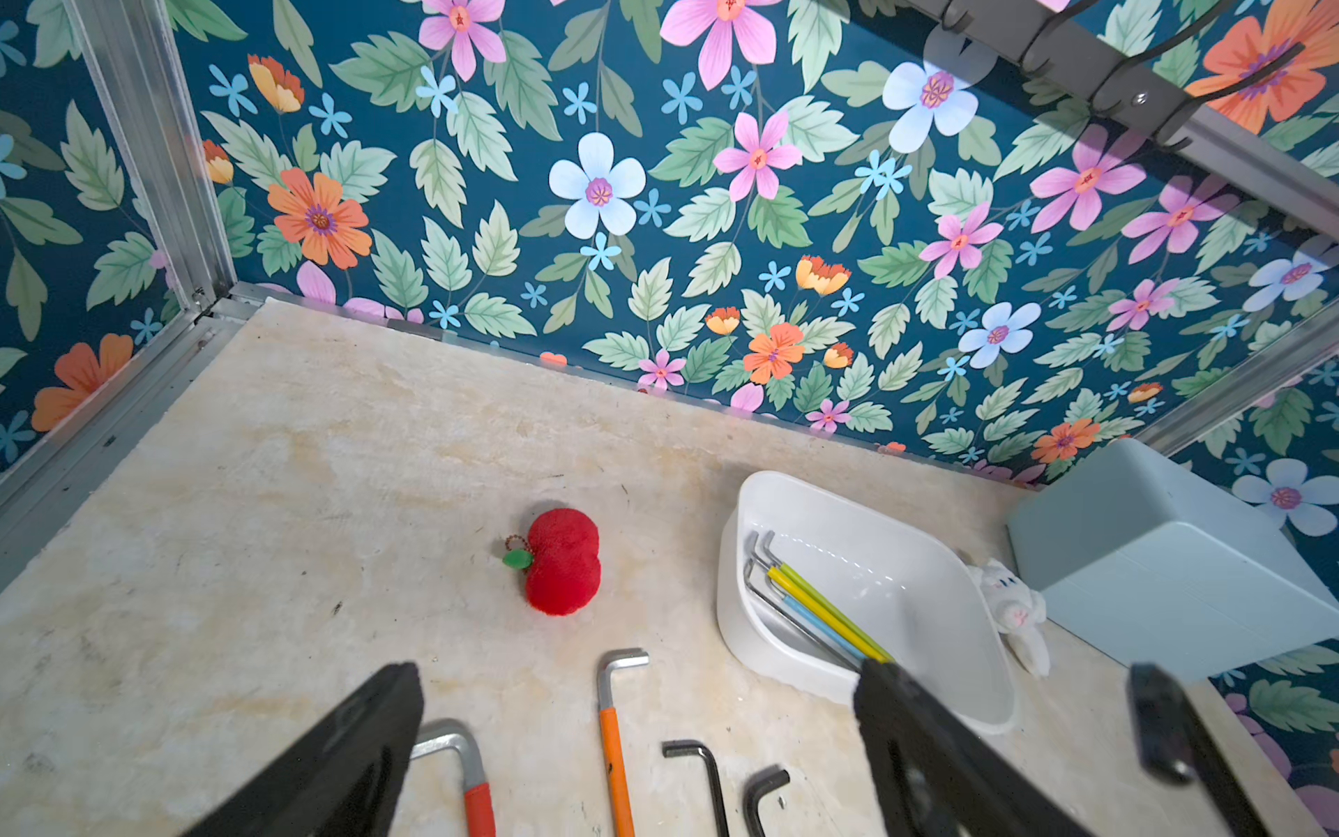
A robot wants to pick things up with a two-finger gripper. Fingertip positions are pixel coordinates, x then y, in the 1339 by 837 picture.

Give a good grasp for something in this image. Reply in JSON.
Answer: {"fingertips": [[497, 550], [607, 590]]}

